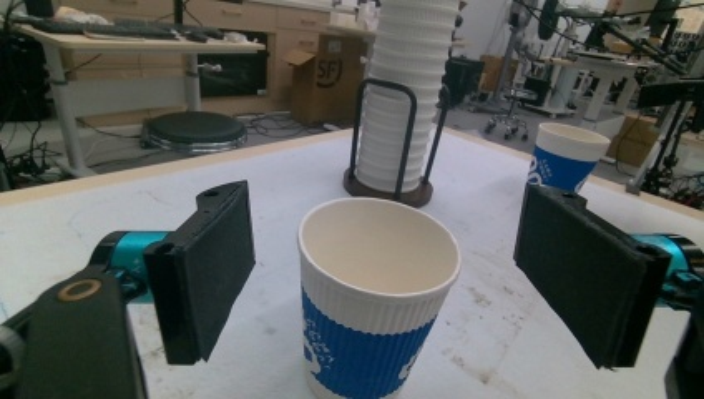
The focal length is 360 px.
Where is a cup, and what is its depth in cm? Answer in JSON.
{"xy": [379, 253], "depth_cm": 19.4}
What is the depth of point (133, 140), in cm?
204.3
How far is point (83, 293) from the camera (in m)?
0.060
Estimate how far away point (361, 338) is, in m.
0.154
